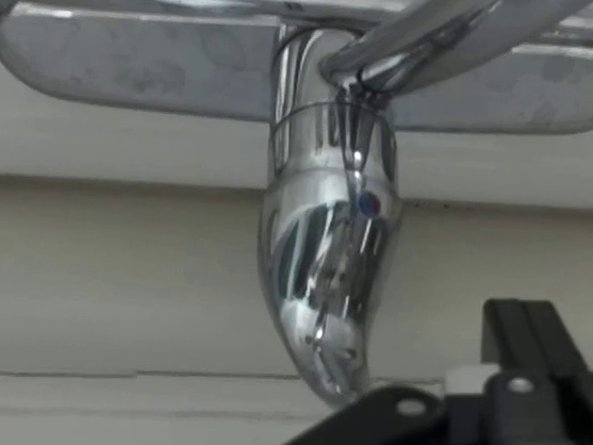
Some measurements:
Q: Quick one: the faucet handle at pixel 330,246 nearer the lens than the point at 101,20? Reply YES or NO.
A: YES
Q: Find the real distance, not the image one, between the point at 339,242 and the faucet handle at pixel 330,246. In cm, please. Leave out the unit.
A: 0.3
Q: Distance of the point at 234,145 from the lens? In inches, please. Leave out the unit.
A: 14.0
